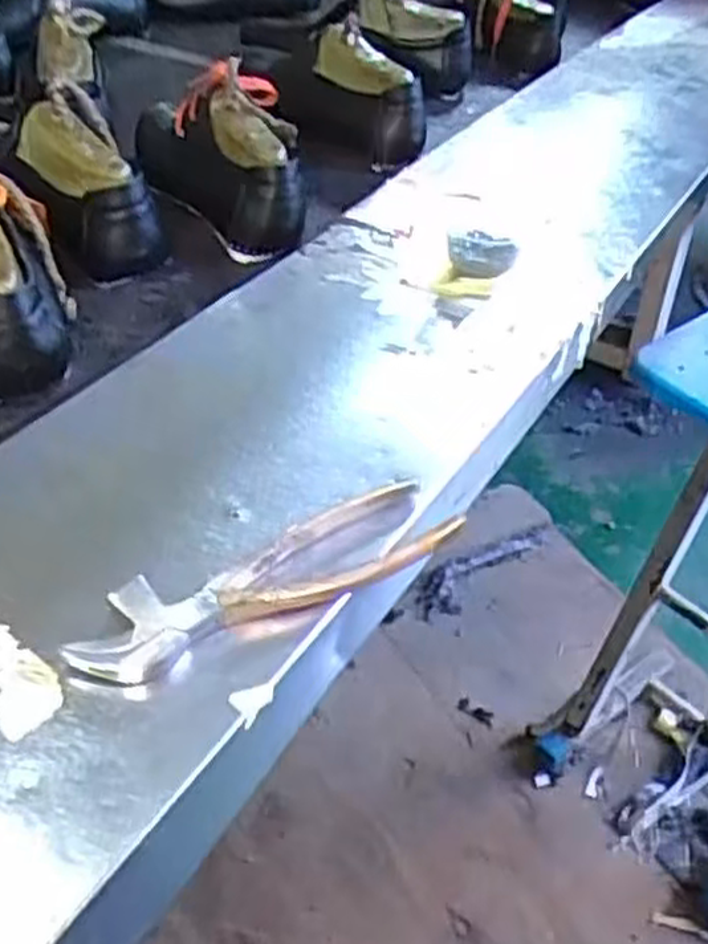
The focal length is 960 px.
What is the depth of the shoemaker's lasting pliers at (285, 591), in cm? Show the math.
Edges: (90, 677), (457, 516)
Real size parallel to the image plane ≈ 19.1 cm
Size in pixels = √((457 - 90)² + (677 - 516)²) = 401 px
Depth = focal length · real size / size in pixels = 960 · 19.1 / 401 = 45.7 cm
